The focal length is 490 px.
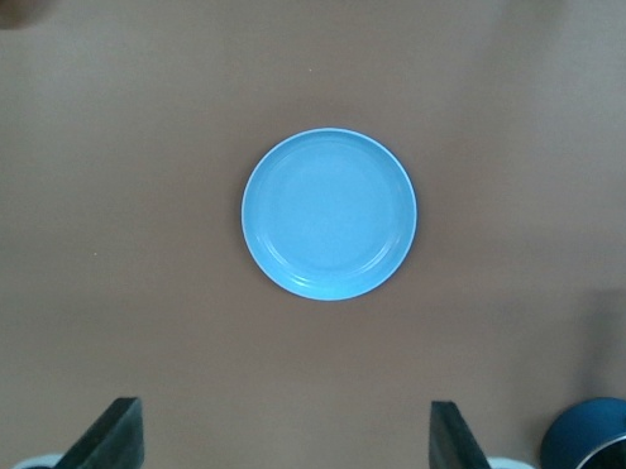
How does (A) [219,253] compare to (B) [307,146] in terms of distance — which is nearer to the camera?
(B) [307,146]

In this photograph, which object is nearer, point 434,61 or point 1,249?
point 434,61

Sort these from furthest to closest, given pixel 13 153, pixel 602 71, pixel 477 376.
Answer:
pixel 477 376, pixel 13 153, pixel 602 71

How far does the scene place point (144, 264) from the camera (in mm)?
596

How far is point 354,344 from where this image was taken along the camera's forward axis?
0.61 m

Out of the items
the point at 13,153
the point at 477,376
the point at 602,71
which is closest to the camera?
the point at 602,71

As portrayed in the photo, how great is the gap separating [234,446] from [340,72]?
492mm

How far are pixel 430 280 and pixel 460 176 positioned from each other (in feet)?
0.42

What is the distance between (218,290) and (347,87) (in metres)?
0.28

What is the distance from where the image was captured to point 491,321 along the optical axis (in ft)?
1.97

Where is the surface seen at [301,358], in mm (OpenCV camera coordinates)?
(-14, 156, 618)

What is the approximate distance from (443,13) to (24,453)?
2.499 ft

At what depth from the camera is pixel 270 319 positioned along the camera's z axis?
23.91 inches

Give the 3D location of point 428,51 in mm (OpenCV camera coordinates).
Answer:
(127, -202, 536)

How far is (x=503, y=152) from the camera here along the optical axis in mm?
557

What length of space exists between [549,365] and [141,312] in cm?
51.9

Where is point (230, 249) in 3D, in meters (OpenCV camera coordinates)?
(-0.098, 0.018, 0.590)

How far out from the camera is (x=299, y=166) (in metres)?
0.56

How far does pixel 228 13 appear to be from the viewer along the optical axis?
0.53 m

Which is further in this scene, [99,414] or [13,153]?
[99,414]

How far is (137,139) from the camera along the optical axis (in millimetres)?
564

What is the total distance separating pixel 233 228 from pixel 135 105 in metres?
0.18

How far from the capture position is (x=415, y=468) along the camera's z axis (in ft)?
2.13
